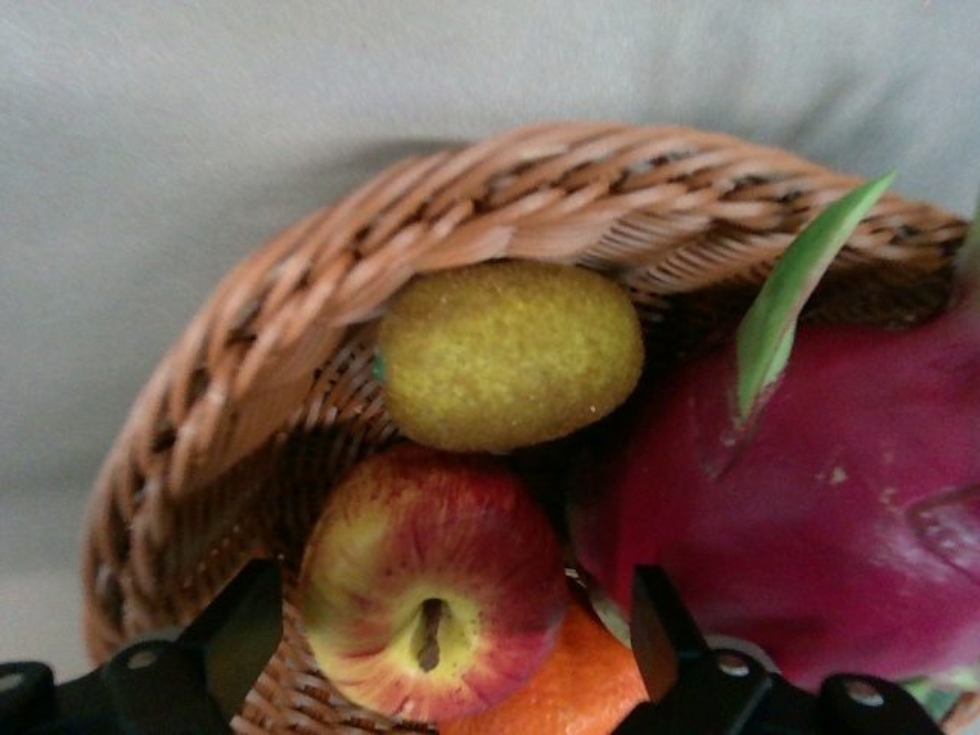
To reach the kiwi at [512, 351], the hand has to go right.
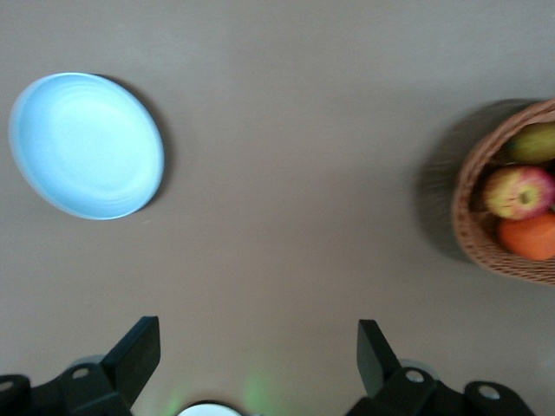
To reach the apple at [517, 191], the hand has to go right.
